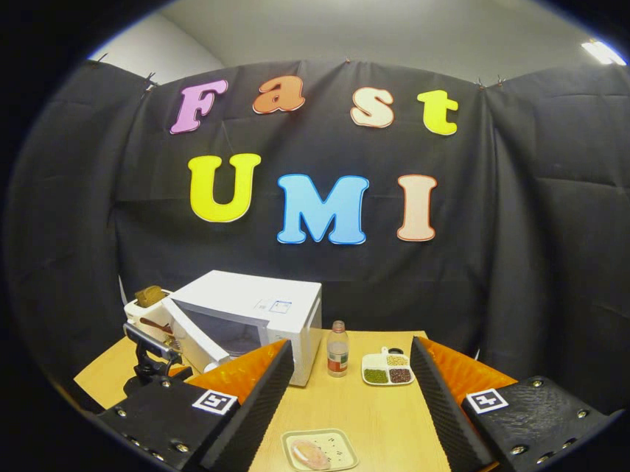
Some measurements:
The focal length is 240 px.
Prompt: How far would I have to move to get from point <217, 245> to point <339, 94> in a straight line? I need it in inches. A rough figure will do. Use a full sentence.
Response: The estimated distance from point <339, 94> to point <217, 245> is 35 inches.

Prompt: Checking: how far is point <455, 218> from point <219, 267>? I need it in inches. A rough figure will do. Use a full sentence.
Response: A string stretched from point <455, 218> to point <219, 267> would measure 40 inches.

Prompt: Say whether point <219, 267> is located less than 84 inches from the camera that shot this.
Response: yep

Prompt: What's the distance from my viewpoint to point <455, 218>? I need it in inches. A rough figure will do. Use a full sentence.
Response: The picture puts point <455, 218> at a depth of 34 inches.

Prompt: From the camera, how far is point <339, 94>? I need it in inches. A rough figure will do. Use a full sentence.
Response: The distance from the camera to point <339, 94> is 34 inches.

Prompt: I want to know how far point <177, 169> is from the camera. I need it in inches. A rough figure will do. Use a full sentence.
Response: The z-distance from the camera to point <177, 169> is 36 inches.

Prompt: distance camera point <488, 93>
I need it in inches. A rough figure will do. Use a full sentence.
Response: The depth of point <488, 93> is 29 inches.

Prompt: Is distance camera to point <490, 264> smaller than 20 inches?
Response: nope

